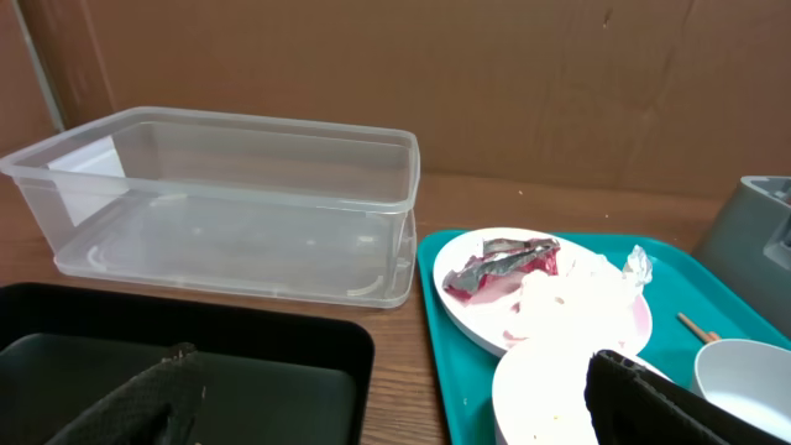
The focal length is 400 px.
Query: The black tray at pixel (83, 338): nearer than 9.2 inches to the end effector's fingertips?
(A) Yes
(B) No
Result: B
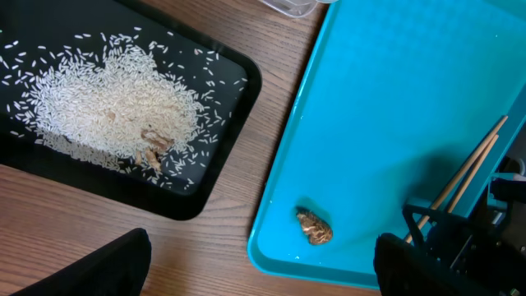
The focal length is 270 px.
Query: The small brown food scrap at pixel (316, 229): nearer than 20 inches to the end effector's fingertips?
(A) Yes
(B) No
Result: A
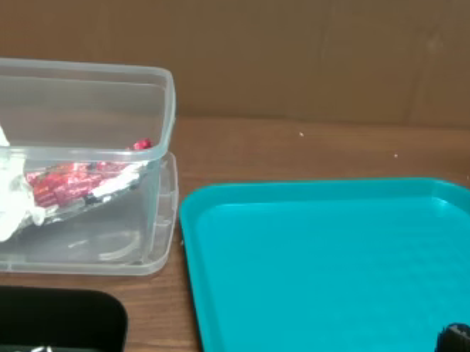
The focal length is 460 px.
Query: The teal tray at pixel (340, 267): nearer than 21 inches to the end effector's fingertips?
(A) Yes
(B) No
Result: A
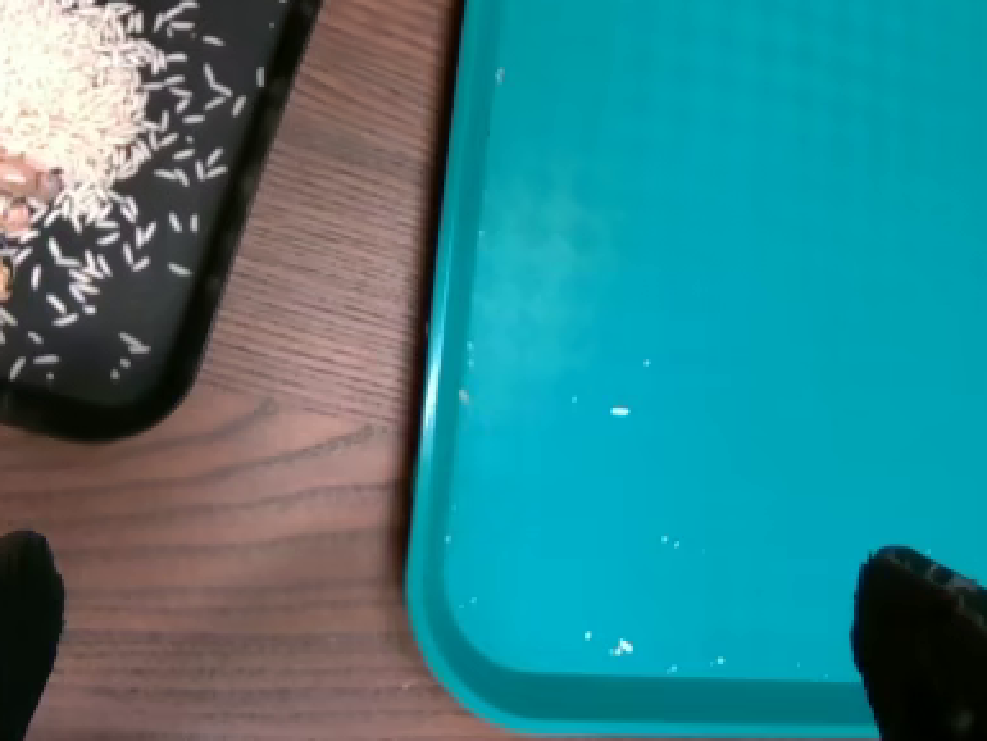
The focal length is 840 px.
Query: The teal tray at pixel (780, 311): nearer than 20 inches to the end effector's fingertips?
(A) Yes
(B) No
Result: A
